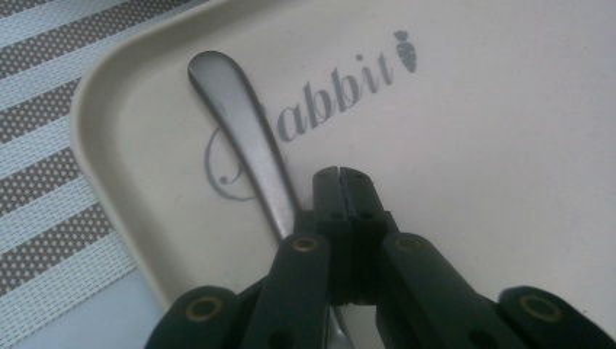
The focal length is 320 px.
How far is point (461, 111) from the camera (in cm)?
13.3
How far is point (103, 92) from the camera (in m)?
0.105
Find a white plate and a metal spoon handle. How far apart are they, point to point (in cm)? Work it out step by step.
White plate: pixel (478, 137), depth ≈ 13.1 cm
Metal spoon handle: pixel (218, 80), depth ≈ 11.6 cm
Difference in the image plane ≈ 10.6 cm
Depth difference = 13.1 - 11.6 = 1.5 cm
Distance = sqrt(difference in the image plane^2 + depth difference^2) = sqrt(10.6^2 + 1.5^2) = 10.7 cm
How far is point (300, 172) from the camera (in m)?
0.117
